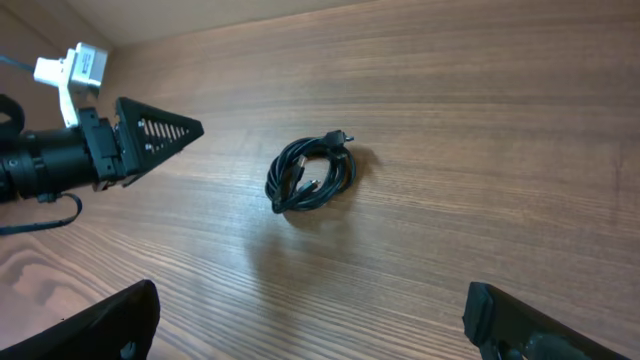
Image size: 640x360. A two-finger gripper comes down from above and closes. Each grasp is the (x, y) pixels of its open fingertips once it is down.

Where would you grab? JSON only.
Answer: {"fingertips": [[311, 134], [313, 168]]}

